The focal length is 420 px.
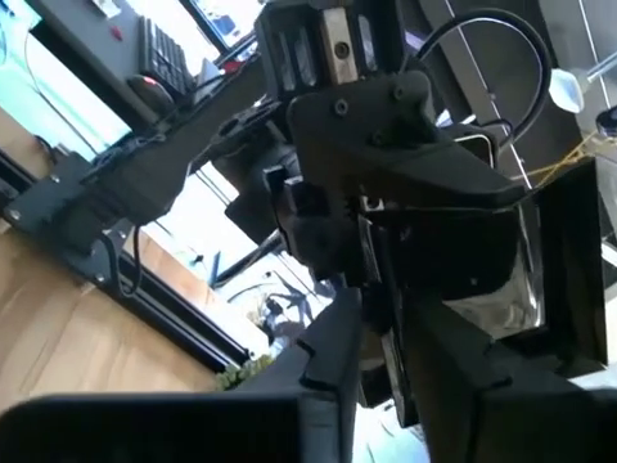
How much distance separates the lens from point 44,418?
0.118 feet

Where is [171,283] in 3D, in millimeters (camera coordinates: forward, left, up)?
(663, 210, -81)

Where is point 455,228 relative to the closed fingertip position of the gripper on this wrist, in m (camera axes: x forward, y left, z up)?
(0.014, -0.024, 0.020)

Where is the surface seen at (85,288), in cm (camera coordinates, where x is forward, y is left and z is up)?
(51.5, 26.3, -6.8)

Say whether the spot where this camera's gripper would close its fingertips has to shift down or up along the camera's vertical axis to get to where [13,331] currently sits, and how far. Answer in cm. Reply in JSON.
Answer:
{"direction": "down", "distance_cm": 7.4}

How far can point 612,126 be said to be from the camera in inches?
132.30

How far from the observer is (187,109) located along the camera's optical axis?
487 mm

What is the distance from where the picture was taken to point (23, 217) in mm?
478

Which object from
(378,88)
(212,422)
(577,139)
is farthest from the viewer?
(577,139)

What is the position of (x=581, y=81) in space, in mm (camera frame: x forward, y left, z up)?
(3388, -2377, 1306)

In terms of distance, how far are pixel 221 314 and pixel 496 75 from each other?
12.006ft

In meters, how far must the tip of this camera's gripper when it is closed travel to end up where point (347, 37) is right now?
0.10

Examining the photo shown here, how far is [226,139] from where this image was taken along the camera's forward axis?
29.5 centimetres

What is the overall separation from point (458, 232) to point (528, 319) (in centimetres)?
3.5

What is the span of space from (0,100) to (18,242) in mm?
263

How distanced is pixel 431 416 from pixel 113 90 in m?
0.92

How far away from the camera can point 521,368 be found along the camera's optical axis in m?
0.06

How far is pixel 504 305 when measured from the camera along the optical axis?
0.12m

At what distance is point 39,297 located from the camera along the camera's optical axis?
0.46 m

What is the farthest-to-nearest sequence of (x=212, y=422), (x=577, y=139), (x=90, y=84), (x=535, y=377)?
(x=577, y=139) → (x=90, y=84) → (x=535, y=377) → (x=212, y=422)

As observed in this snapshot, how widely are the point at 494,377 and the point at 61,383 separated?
0.46 meters

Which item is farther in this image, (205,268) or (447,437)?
(205,268)

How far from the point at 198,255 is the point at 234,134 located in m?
2.83

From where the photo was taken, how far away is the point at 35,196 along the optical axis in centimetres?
50.4

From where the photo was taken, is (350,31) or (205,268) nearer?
(350,31)

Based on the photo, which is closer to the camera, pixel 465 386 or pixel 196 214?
pixel 465 386

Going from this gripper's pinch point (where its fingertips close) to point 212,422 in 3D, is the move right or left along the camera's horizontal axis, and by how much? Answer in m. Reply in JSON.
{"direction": "left", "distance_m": 0.028}
